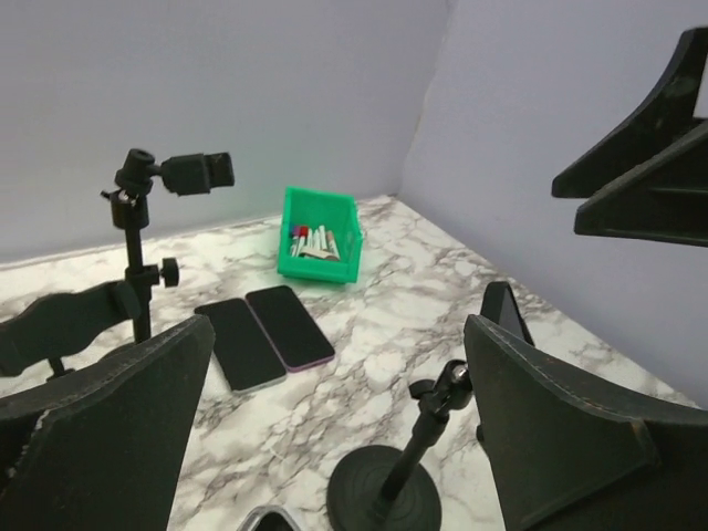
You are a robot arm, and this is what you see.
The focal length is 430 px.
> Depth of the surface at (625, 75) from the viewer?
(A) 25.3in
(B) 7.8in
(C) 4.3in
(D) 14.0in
(A) 25.3in
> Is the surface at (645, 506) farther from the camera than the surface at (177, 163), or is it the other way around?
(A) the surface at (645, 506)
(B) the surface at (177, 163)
(B) the surface at (177, 163)
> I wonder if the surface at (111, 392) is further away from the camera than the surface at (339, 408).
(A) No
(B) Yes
(A) No
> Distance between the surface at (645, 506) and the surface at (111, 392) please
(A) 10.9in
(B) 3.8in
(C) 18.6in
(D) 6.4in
(B) 3.8in
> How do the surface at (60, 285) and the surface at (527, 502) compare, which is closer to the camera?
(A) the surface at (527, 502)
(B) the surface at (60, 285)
(A) the surface at (527, 502)
